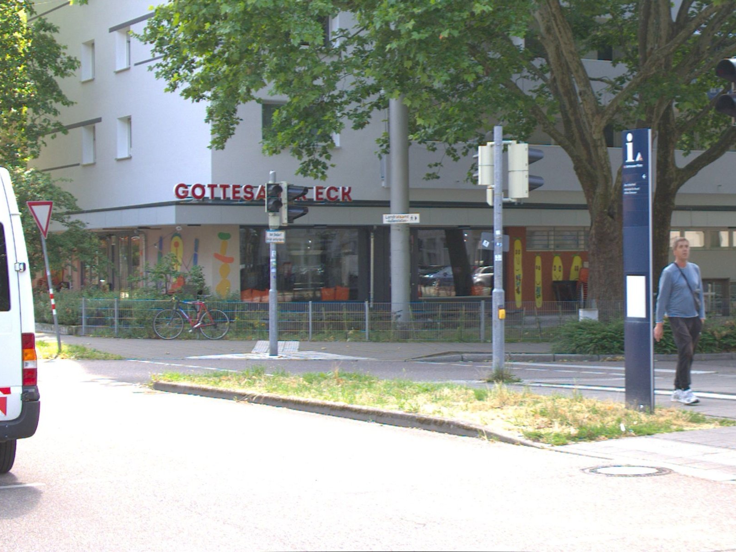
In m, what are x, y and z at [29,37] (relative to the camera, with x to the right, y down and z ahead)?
(-10.62, -7.43, 49.53)

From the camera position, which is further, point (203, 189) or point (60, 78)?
point (60, 78)

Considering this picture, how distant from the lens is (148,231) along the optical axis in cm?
4960

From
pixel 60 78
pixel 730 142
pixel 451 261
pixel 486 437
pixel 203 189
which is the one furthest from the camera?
pixel 451 261

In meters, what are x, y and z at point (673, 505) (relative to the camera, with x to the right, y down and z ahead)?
(2.06, 1.54, 10.59)

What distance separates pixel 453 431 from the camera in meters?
15.1

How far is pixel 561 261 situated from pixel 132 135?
1417cm

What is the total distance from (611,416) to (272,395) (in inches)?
193

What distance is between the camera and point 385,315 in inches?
1565

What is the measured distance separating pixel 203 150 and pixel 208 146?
1.32ft

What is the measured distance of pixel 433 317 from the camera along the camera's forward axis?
4023 cm

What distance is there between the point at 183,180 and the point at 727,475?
3564 cm

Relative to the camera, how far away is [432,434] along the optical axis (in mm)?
15294

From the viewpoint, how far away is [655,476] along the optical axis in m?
12.0

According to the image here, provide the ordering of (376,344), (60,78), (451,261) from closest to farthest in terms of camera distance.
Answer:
1. (376,344)
2. (60,78)
3. (451,261)

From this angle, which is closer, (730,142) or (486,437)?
(486,437)

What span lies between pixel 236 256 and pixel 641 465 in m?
31.9

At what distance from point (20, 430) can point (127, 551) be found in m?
2.13

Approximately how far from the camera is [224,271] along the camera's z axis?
144ft

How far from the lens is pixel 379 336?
33.9 meters

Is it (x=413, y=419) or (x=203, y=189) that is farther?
(x=203, y=189)

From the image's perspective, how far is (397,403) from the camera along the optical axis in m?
17.0

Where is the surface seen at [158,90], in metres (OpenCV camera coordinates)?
(-6.38, -5.59, 47.99)
